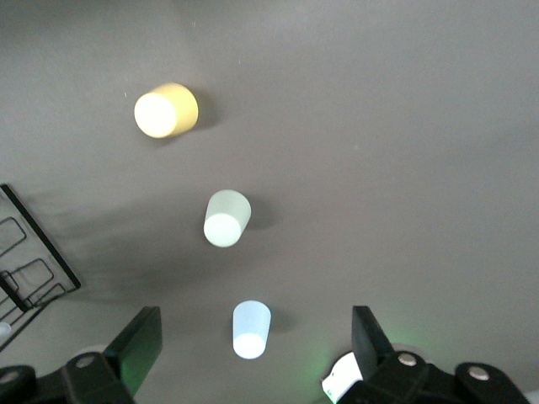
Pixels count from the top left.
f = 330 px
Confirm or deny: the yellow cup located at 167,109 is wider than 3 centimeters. Yes
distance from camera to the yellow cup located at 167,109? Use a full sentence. From the lens, the yellow cup located at 167,109 is about 0.428 meters away.
